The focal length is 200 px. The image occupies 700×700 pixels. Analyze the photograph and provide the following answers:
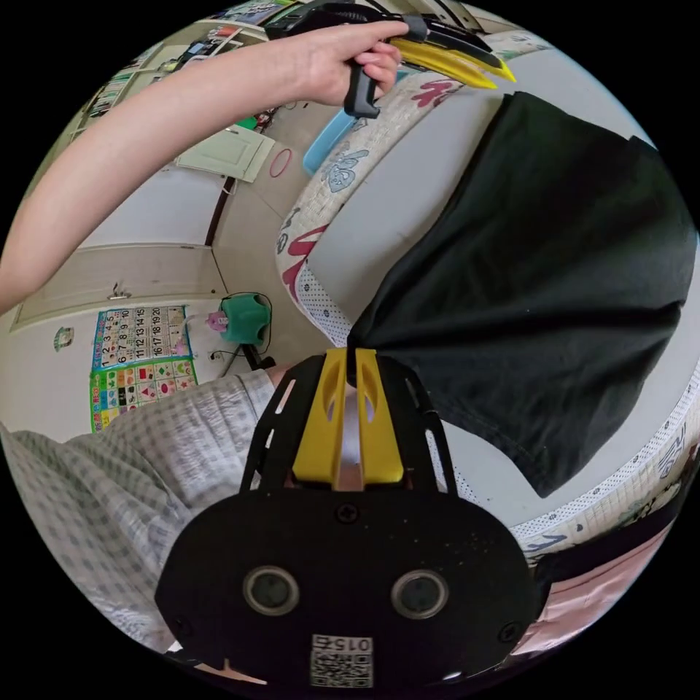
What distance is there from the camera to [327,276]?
22.0 centimetres

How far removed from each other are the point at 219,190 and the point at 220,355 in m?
1.652

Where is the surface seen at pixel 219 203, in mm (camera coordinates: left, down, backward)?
(1320, -1506, -1446)

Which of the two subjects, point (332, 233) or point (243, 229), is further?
point (243, 229)

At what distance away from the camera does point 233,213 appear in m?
1.387

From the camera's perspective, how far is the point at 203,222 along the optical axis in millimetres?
1535

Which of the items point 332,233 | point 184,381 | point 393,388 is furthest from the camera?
point 184,381

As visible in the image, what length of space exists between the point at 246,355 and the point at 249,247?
2.549 ft

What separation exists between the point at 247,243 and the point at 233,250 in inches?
11.00

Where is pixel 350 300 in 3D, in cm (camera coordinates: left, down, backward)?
(0.2, -5.6, -20.7)

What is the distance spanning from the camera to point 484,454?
0.507 feet

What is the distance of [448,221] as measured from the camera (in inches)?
5.16

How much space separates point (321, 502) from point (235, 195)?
2252mm

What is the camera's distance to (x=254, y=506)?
0.144 ft

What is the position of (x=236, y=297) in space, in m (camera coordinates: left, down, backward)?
(0.672, -0.333, -1.060)

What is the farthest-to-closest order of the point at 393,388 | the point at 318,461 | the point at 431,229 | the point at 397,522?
the point at 431,229 > the point at 393,388 > the point at 318,461 > the point at 397,522

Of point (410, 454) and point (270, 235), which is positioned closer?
point (410, 454)

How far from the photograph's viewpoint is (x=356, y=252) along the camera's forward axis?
0.633 ft

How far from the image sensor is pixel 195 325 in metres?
1.132

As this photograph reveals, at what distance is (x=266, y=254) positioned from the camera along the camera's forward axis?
3.689 ft

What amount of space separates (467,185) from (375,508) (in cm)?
21.2

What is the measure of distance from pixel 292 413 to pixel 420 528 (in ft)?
0.196

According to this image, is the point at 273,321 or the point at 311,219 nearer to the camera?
the point at 311,219
